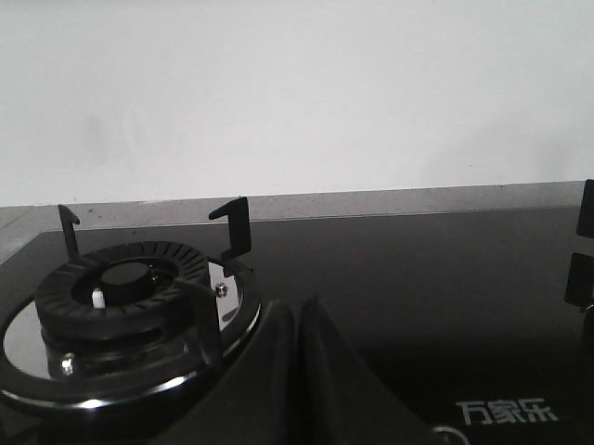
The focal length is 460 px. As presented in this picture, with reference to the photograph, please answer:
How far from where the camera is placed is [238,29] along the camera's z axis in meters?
0.50

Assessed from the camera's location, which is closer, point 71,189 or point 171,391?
point 171,391

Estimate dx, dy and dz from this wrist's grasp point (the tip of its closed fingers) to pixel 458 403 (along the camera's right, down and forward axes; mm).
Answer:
(88, 75, 133)

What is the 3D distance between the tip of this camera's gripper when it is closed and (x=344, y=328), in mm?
213

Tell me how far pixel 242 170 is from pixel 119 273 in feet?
0.82

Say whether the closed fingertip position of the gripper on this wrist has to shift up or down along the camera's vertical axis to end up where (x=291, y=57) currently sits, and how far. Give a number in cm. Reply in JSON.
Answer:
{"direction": "up", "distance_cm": 19.8}

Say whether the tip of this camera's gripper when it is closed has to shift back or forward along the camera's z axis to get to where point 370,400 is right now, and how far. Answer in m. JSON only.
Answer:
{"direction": "back", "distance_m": 0.044}

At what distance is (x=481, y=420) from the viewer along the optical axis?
0.780 ft

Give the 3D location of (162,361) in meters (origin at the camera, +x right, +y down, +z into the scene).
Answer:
(-0.083, 0.096, 0.283)

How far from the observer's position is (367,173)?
56.7 cm

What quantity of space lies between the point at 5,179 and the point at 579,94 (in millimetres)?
686

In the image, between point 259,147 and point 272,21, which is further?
point 259,147

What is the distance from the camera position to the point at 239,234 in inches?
15.96

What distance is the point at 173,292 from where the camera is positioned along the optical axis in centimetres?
31.1

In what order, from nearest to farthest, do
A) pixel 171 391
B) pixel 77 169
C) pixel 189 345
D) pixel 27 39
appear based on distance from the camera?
pixel 171 391
pixel 189 345
pixel 27 39
pixel 77 169

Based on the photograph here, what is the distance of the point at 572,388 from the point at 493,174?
1.180 feet

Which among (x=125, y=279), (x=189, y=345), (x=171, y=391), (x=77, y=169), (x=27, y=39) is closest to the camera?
(x=171, y=391)

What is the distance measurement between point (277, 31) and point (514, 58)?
270 mm

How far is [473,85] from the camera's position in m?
0.53

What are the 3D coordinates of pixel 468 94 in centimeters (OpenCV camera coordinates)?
(19.8, -12.8, 53.6)

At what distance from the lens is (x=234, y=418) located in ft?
0.22

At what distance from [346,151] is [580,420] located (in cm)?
37.4

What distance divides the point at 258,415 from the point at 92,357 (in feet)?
0.86

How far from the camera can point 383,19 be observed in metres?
0.50

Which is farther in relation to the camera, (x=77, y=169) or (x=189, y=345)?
(x=77, y=169)

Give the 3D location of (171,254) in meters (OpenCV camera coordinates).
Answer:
(-0.103, 0.041, 0.373)

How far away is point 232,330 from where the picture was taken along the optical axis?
31.0 centimetres
